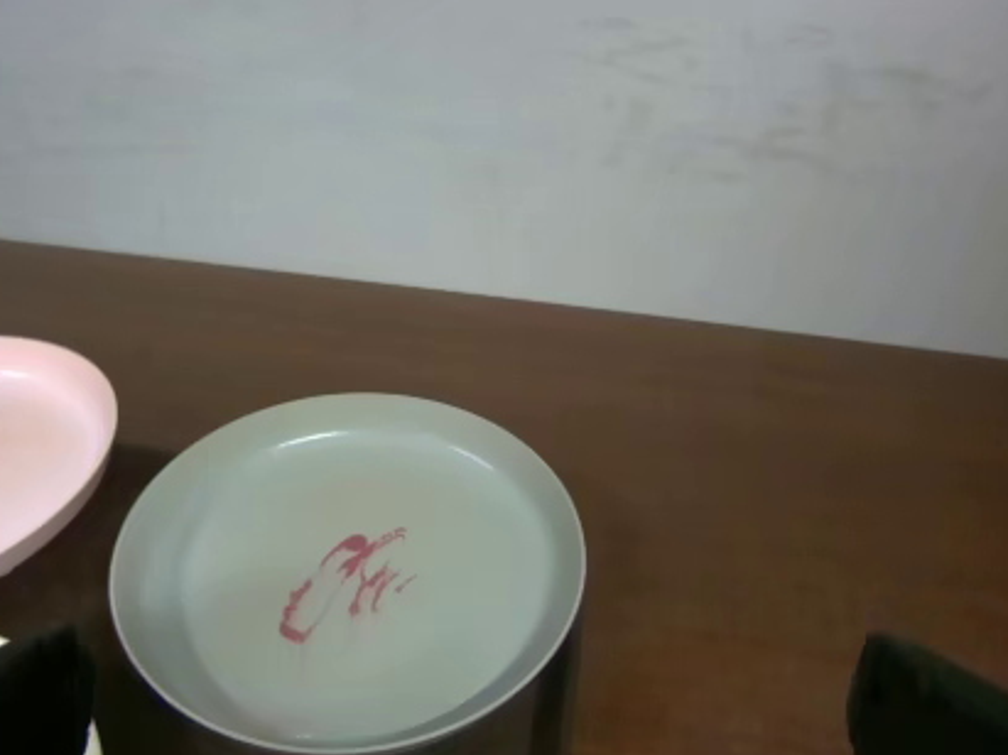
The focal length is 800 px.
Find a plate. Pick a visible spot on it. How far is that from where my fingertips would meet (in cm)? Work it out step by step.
Where the fingertips would meet: pixel (464, 669), depth ≈ 9.5 cm
Plate: pixel (351, 560), depth ≈ 34.1 cm
Ahead = object depth - fingertip depth = 34.1 - 9.5 = 24.6 cm
Right of the fingertips ≈ -4.9 cm
Down from the fingertips ≈ 4.4 cm
Total distance = √(ahead² + right² + down²) = √(24.6² + (-4.9)² + 4.4²) = 25.5 cm
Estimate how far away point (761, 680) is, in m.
0.31
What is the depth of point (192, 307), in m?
0.59
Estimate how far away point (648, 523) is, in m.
0.40
